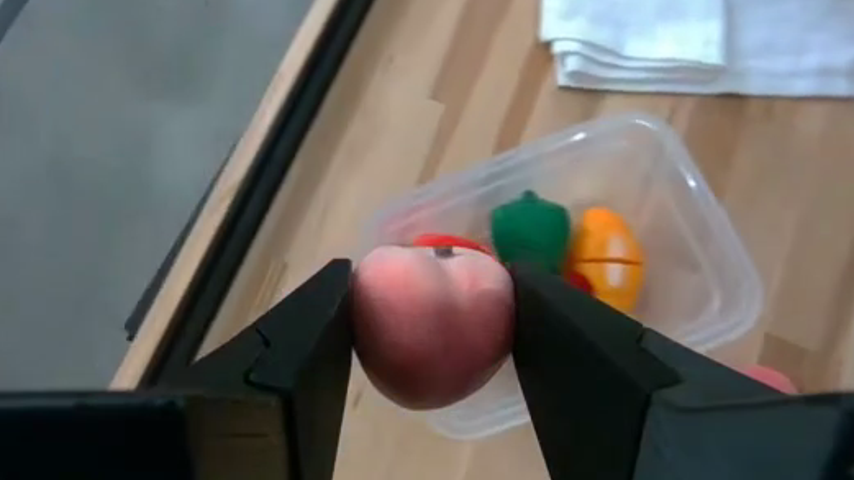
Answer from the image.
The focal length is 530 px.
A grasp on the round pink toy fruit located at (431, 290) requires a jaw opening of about 0.028 m.
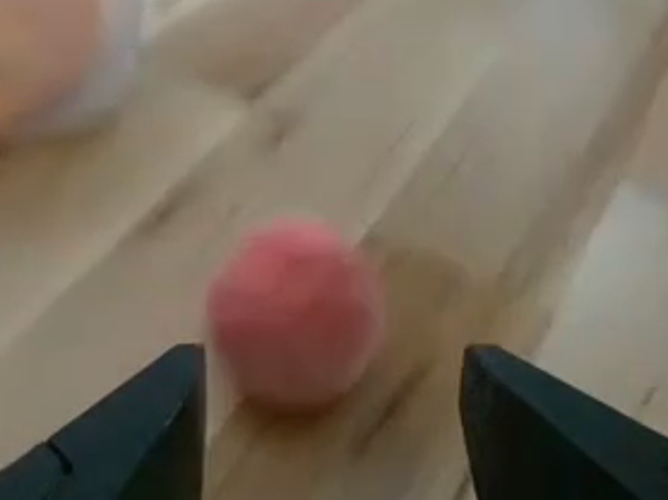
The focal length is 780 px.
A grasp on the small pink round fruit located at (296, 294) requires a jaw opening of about 0.030 m.
